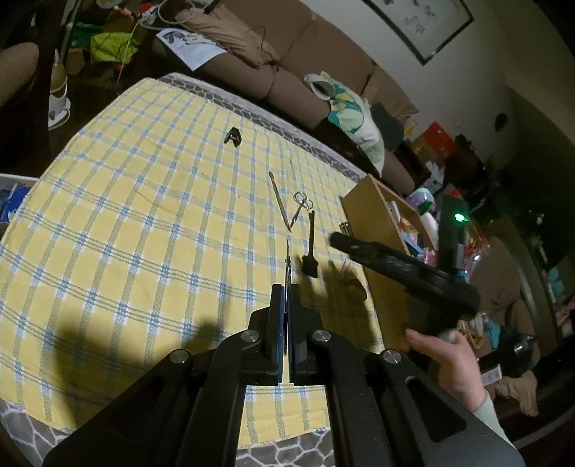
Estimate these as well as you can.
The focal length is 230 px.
| the spot at (230, 226) observed depth | 25.6cm |
| farther target (the spot at (355, 80), the spot at (459, 284)) | The spot at (355, 80) |
| the spot at (316, 407) depth (from camera) | 18.4cm |
| Euclidean the spot at (230, 226)–the spot at (459, 284) | 24.6cm |
| estimated depth of the spot at (291, 154) | 45.9cm |
| the spot at (399, 74) camera depth | 145.0cm |
| the spot at (388, 179) camera distance | 137.7cm |
| the spot at (291, 154) / the spot at (355, 80) distance | 140.0cm |
